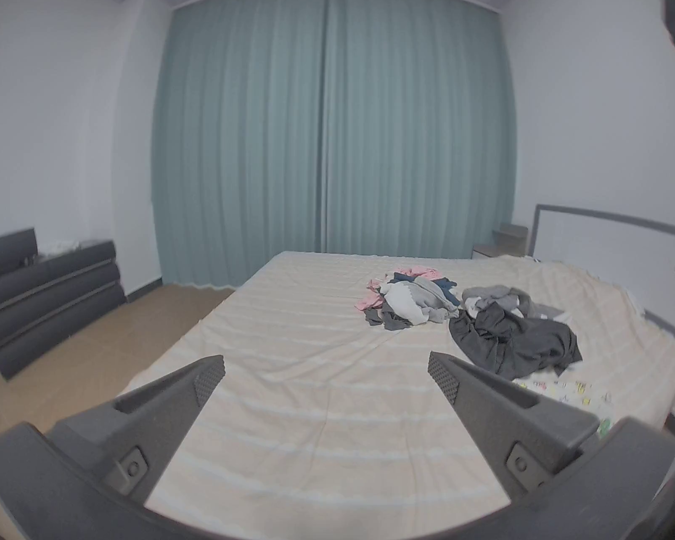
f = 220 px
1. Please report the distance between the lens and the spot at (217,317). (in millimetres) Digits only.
673
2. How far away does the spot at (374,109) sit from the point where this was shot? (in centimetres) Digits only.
140.0
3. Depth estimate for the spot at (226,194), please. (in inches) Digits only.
63.1
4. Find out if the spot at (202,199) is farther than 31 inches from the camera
yep
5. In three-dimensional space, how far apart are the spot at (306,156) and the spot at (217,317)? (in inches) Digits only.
52.9
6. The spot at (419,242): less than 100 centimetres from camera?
nope
